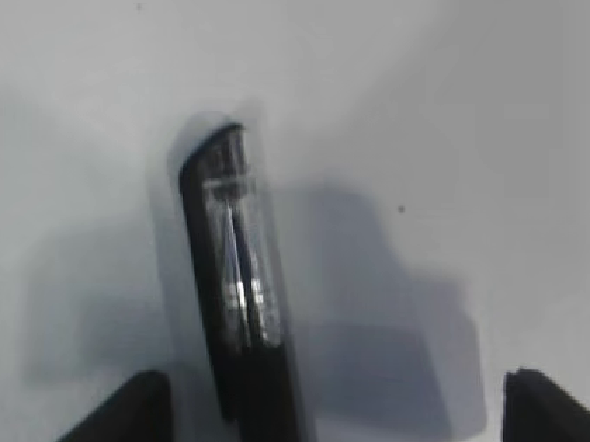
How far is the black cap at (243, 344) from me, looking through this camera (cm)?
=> approximately 11.5 centimeters
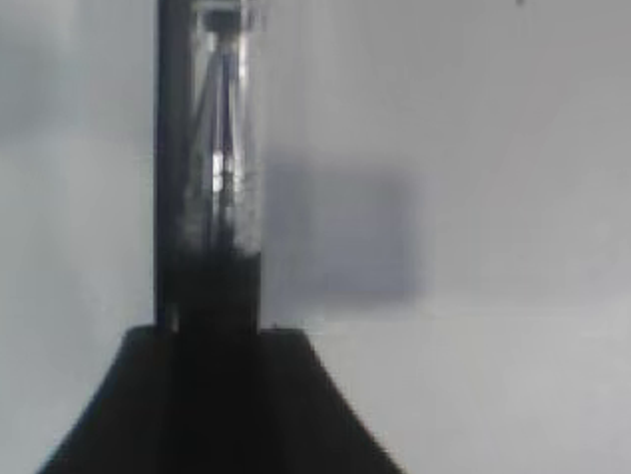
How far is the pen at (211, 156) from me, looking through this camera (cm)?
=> approximately 10.4 centimeters
